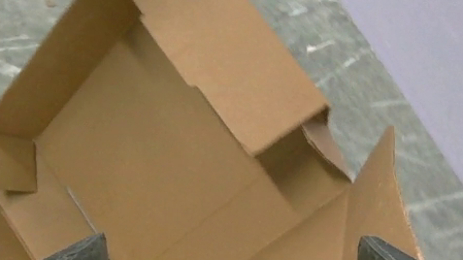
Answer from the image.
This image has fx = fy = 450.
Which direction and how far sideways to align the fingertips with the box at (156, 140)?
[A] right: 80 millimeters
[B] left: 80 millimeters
[B] left: 80 millimeters

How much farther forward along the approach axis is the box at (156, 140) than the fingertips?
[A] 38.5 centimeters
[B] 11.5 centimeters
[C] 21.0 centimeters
[C] 21.0 centimeters

